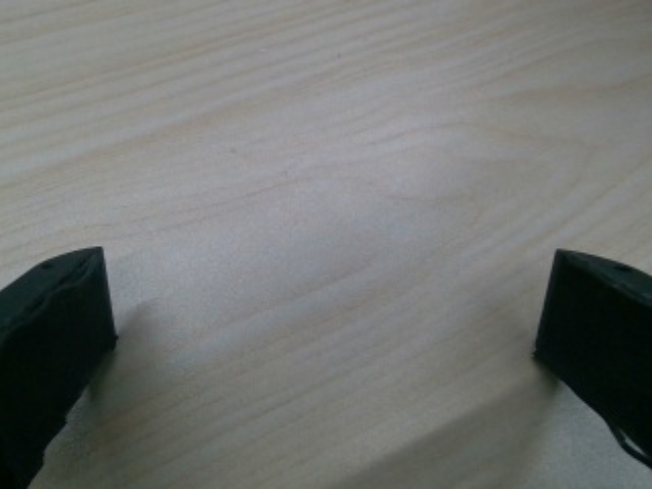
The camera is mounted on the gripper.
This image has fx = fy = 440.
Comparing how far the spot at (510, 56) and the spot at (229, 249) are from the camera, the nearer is the spot at (229, 249).
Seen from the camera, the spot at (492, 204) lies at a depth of 116 mm.
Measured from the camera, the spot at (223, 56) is 133 mm away.
